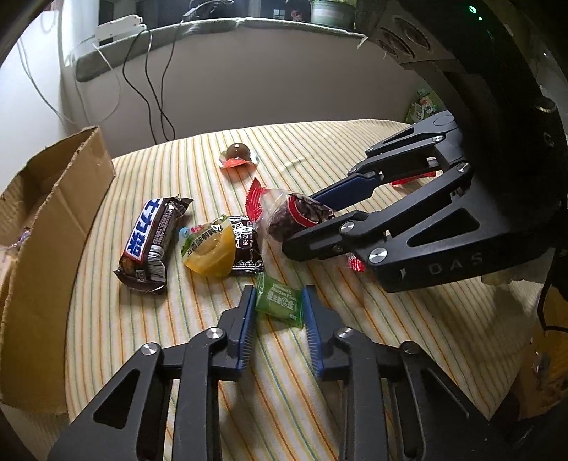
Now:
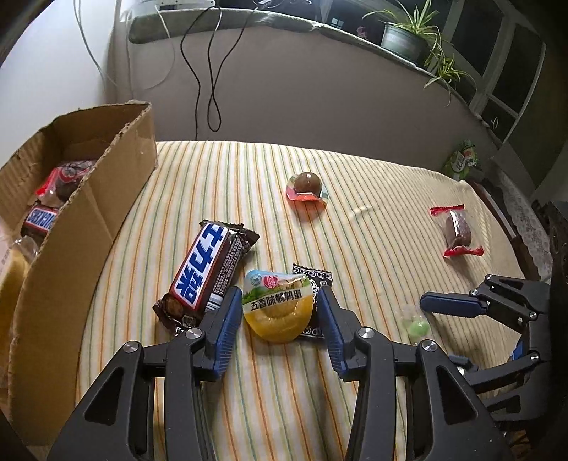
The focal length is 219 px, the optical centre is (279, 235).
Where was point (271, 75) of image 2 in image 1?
[209, 77]
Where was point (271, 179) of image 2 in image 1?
[206, 158]
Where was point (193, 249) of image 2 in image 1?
[138, 219]
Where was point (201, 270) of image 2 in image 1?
[144, 231]
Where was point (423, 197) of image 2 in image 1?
[365, 141]
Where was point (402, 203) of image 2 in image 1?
[339, 149]
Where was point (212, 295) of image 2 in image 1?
[152, 246]
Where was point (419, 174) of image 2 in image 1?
[360, 124]
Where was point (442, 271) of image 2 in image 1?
[392, 198]
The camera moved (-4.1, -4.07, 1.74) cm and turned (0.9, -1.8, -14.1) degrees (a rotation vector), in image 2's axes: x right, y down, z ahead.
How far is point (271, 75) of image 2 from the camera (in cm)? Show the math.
Same point in image 1: (209, 77)
Lens distortion: too large to triangulate
Depth by eye ≈ 40.7 cm
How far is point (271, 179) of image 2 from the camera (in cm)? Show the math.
Same point in image 1: (206, 158)
Lens distortion: too large to triangulate
Depth by eye ≈ 19.7 cm
